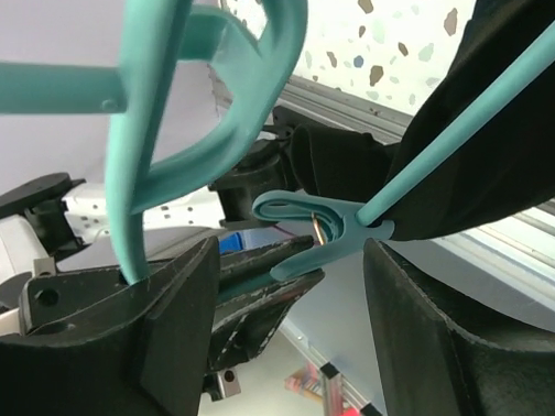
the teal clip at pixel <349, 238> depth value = 16.4 cm
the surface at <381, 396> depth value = 70.5 cm
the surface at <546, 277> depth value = 35.0 cm
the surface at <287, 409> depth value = 216.4 cm
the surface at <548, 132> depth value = 20.2 cm
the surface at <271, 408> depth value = 218.5 cm
